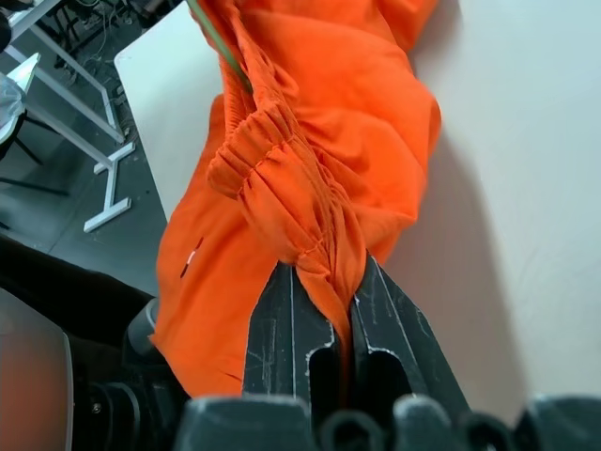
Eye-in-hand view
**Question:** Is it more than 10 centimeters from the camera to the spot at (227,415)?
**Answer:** nope

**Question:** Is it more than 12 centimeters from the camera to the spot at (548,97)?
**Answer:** yep

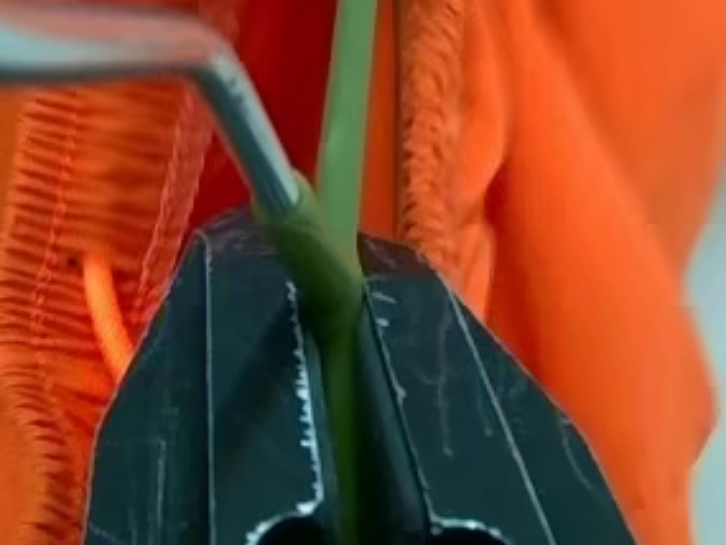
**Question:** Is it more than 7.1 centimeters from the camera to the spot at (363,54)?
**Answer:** yep

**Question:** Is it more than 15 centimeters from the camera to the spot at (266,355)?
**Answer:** nope

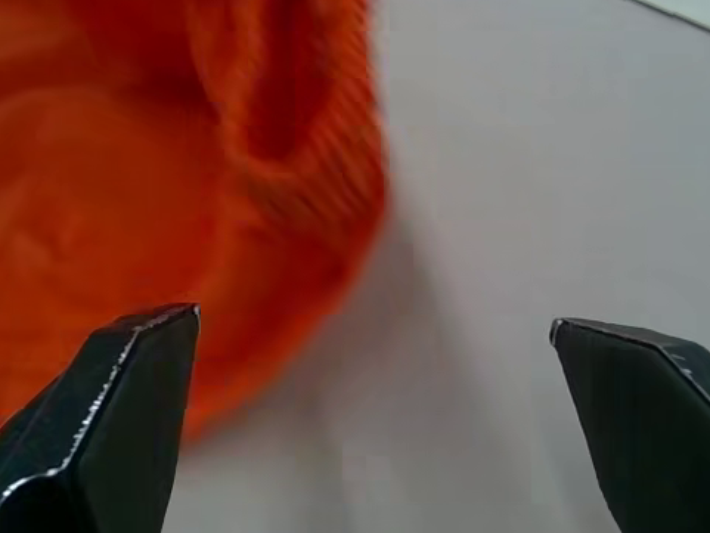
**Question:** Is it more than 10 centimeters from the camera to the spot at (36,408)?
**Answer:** nope

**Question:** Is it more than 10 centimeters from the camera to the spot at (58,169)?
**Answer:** yep

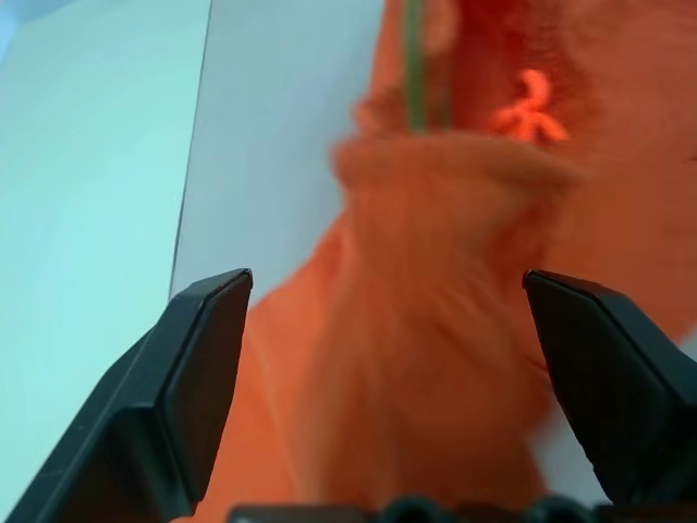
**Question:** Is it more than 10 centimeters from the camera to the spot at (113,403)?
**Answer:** nope

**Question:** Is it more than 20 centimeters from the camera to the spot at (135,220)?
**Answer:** yep

